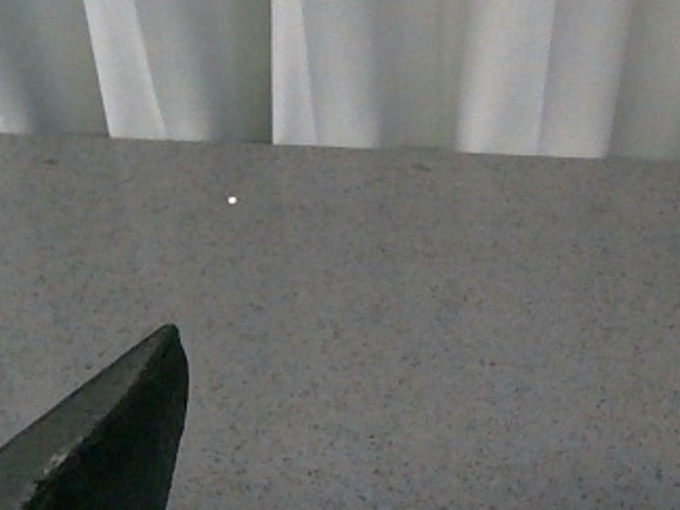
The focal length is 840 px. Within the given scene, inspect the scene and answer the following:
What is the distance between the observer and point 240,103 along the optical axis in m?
0.711

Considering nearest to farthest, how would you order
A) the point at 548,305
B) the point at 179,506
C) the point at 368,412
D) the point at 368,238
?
the point at 179,506 → the point at 368,412 → the point at 548,305 → the point at 368,238

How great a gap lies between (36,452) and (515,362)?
41.5 cm

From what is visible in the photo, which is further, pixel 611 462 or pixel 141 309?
pixel 141 309

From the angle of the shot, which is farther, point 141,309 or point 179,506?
point 141,309

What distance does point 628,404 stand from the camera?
443mm

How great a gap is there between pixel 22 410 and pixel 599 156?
45.2 cm

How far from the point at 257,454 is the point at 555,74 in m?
0.360

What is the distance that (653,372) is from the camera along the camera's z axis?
18.13 inches

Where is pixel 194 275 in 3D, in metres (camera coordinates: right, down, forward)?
(-0.091, 0.012, 0.554)

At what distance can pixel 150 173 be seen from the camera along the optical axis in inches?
25.92

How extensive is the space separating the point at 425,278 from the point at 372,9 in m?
0.210

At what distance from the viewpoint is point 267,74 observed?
0.677 metres

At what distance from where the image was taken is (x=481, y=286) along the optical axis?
0.532 metres

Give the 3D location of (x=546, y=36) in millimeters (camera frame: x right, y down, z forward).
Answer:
(151, -160, 591)

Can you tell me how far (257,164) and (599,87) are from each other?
0.273 meters

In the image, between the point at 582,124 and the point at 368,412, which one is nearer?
the point at 368,412

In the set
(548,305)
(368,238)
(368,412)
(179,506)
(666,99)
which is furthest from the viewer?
(666,99)

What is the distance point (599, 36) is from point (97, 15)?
0.370 metres

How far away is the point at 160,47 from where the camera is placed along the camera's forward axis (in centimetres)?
64.1

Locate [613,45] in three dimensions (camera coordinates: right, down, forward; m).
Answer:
(0.203, -0.156, 0.593)

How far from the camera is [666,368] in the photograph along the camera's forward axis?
1.514 feet

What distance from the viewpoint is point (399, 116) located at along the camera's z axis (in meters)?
0.686
